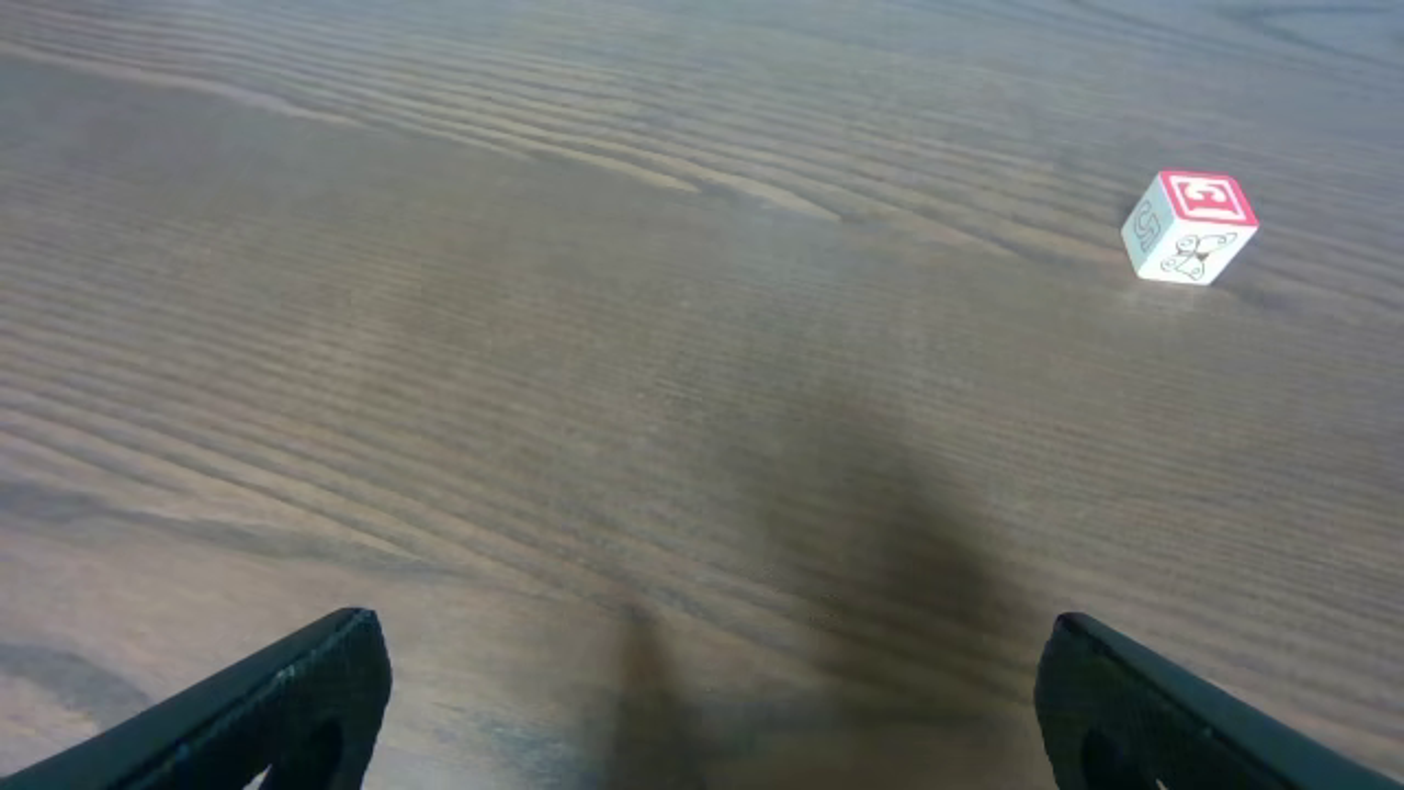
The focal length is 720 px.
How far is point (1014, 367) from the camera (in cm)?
25.5
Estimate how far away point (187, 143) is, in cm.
31.1
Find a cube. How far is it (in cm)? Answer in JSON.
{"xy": [1192, 222], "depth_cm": 25.9}
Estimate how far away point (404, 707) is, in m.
0.185
